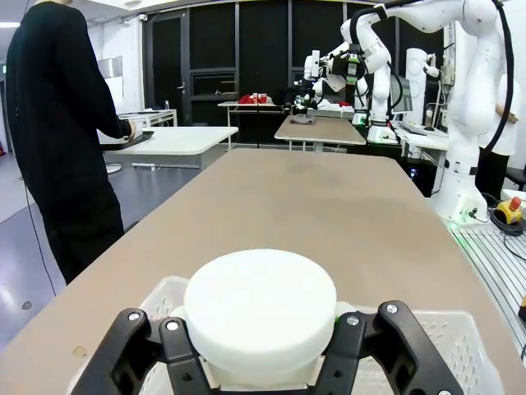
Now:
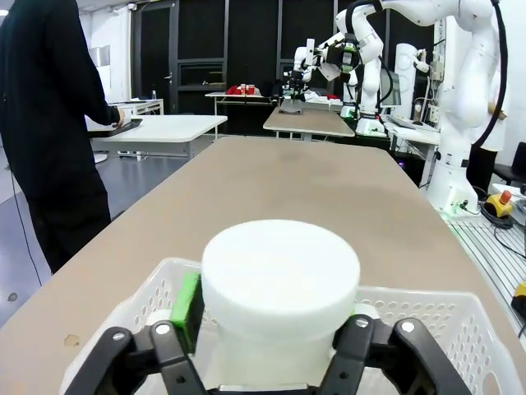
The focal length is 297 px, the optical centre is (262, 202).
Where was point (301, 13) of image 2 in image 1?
[310, 21]
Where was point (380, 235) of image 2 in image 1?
[383, 249]
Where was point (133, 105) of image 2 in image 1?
[146, 116]
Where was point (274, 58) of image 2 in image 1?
[285, 66]
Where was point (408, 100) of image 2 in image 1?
[420, 106]
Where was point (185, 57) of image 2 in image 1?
[197, 67]
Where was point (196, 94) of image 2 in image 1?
[208, 103]
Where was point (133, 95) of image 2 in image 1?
[146, 106]
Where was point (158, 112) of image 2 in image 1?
[171, 122]
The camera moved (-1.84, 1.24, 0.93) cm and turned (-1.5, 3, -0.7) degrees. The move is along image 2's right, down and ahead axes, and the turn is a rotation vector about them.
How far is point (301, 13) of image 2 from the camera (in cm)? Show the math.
Match in image 1: (310, 21)
Lens distortion: too large to triangulate
Depth by eye ≈ 391.0 cm
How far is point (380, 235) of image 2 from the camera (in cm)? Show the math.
Match in image 1: (383, 249)
Lens distortion: too large to triangulate
Depth by eye ≈ 44.8 cm
